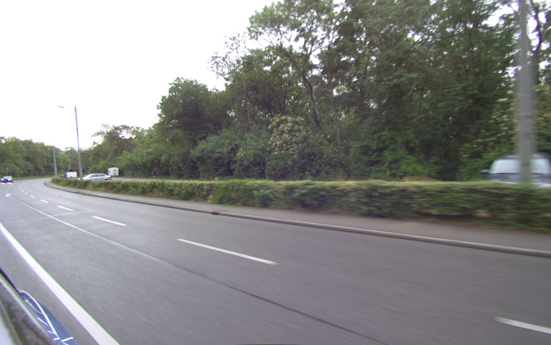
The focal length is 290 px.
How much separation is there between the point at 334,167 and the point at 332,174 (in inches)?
32.8

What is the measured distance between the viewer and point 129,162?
70230 mm

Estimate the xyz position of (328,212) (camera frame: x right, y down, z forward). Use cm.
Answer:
(184, 129, 925)

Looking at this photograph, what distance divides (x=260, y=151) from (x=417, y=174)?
14546mm

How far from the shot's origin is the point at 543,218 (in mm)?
5947

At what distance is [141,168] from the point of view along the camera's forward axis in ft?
216

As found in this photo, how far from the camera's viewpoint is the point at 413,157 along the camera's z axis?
2044 centimetres

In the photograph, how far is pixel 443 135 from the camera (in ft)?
71.7

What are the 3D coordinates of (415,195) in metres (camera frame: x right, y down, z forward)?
(3.84, 0.61, 7.62)

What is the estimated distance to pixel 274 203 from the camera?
10869 millimetres

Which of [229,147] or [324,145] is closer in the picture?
[324,145]

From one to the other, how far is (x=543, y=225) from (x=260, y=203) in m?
8.22

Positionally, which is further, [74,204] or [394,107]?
[394,107]

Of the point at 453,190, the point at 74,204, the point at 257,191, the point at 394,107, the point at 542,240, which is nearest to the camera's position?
the point at 542,240

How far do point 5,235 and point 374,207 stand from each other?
9.88m

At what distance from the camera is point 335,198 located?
9212mm

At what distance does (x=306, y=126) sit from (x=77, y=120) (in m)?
26.0

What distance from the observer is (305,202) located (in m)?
10.0

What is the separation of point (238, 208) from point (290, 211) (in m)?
2.37

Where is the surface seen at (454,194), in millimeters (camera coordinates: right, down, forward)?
(4423, 543, 6909)

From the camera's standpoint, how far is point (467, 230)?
21.2ft

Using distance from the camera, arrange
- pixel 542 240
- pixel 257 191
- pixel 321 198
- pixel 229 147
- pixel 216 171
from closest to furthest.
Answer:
pixel 542 240
pixel 321 198
pixel 257 191
pixel 229 147
pixel 216 171
